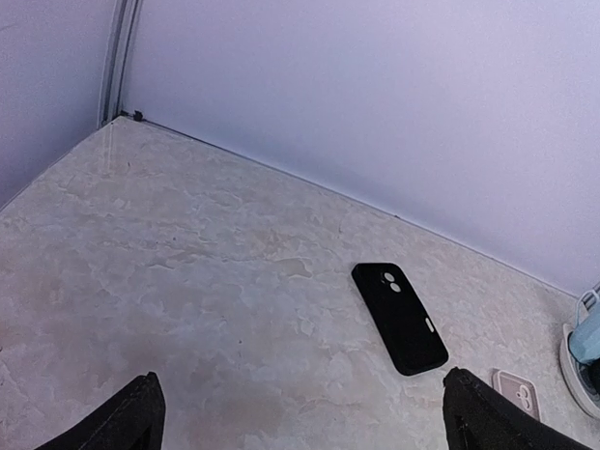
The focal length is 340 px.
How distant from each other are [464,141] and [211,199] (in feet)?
1.316

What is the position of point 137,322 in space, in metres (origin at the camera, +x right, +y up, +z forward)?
(-0.137, -0.082, 0.257)

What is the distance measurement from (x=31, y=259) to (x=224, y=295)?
19.5 cm

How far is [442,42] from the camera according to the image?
416 millimetres

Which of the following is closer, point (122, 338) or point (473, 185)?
point (122, 338)

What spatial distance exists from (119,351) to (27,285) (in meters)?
0.108

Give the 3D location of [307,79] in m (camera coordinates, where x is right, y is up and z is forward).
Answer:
(0.012, 0.215, 0.475)

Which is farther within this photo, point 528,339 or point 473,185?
point 473,185

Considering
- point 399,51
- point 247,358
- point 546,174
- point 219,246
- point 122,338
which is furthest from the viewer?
point 546,174

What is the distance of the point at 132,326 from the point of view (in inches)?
9.95

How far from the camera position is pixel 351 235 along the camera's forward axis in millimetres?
472

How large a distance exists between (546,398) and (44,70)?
80.4 cm

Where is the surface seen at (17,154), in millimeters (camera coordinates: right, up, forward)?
(-359, 90, 324)

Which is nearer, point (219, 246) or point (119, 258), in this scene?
point (119, 258)

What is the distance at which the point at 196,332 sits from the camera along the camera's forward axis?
0.275 metres

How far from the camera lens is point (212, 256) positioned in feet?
1.140

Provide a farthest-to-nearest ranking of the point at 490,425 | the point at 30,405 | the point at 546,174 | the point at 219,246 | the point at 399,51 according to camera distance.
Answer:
the point at 546,174 → the point at 399,51 → the point at 219,246 → the point at 30,405 → the point at 490,425

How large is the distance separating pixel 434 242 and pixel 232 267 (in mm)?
358

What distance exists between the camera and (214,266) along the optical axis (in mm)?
339

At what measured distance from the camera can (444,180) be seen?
0.546 m

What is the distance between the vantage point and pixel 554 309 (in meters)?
0.554

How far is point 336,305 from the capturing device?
1.186 ft
